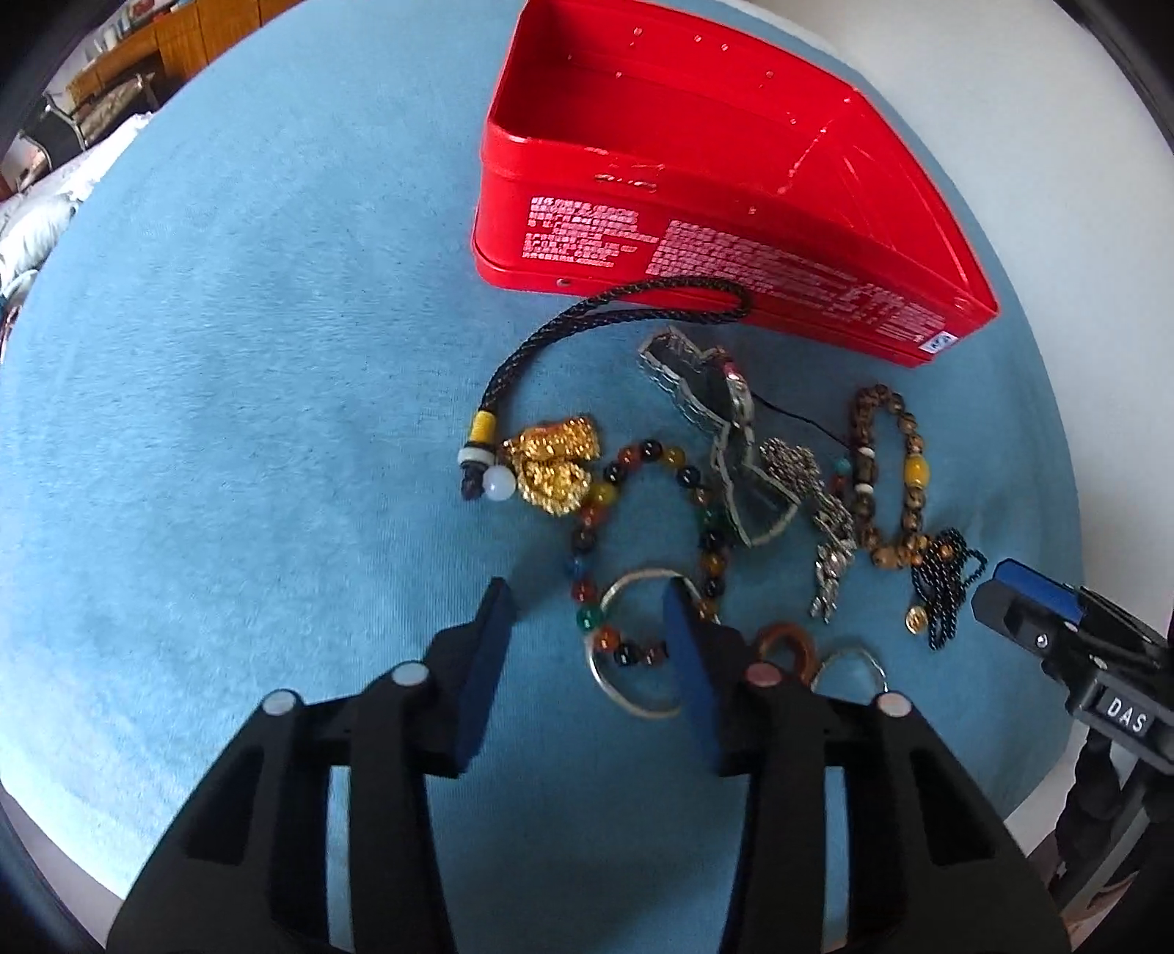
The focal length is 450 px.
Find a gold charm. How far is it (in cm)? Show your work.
Position in the image: (555, 462)
Edges: (544, 424), (566, 515)
Size in the image = √((566 - 544)² + (515 - 424)²) = 94 px
Actual size ≈ 3.0 cm
Distance from the camera = focal length · actual size / size in the image = 450 · 3.0 / 94 = 14.4 cm
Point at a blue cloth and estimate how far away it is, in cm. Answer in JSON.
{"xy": [221, 367], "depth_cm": 12.1}
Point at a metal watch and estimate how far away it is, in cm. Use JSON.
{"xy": [727, 433], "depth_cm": 14.2}
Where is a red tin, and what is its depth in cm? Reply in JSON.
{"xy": [705, 183], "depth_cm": 10.6}
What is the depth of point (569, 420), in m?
0.145
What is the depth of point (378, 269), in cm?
14.4
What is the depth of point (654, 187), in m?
0.109
